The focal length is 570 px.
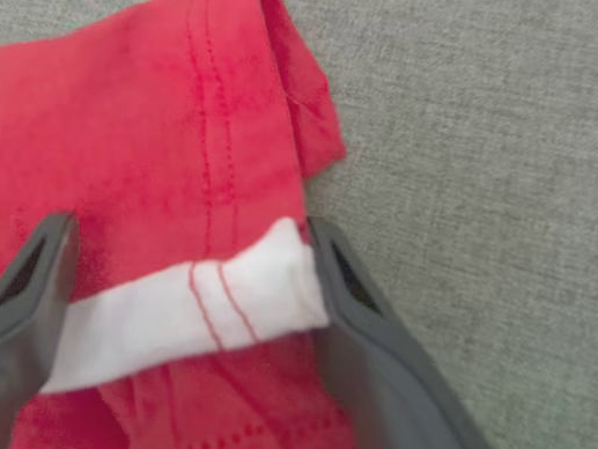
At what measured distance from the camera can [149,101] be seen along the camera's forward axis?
0.125 meters

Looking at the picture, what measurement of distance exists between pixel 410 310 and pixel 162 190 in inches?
2.31

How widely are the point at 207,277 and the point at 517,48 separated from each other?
0.304ft

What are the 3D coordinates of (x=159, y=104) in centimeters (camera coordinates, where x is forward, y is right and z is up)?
(12.5, -3.2, 2.7)

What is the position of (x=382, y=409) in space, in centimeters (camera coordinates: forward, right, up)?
(7.7, 1.0, -2.3)

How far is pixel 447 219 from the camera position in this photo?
0.134 m

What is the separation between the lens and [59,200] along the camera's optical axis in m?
0.120

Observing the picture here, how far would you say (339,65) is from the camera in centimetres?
14.5

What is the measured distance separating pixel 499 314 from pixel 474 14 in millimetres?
72

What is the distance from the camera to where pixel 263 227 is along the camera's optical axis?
114 millimetres

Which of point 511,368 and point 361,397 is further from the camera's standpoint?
point 511,368

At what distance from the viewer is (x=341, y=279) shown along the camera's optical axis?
0.095 m

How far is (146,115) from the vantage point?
12.4 centimetres

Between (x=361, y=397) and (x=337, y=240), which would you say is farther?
(x=337, y=240)

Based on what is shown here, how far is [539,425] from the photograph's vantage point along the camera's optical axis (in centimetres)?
12.5

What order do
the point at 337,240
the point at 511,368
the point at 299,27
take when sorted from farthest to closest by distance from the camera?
the point at 299,27 → the point at 511,368 → the point at 337,240

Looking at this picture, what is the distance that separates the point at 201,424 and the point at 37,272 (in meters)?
0.039

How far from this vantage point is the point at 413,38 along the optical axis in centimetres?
14.5

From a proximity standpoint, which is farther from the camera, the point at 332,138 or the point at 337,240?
the point at 332,138

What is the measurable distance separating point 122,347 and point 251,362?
2.4 cm

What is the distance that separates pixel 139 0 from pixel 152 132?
0.058 m

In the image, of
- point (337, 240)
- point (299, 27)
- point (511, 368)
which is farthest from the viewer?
point (299, 27)

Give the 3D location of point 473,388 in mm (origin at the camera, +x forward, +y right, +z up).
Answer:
(127, 34, -32)
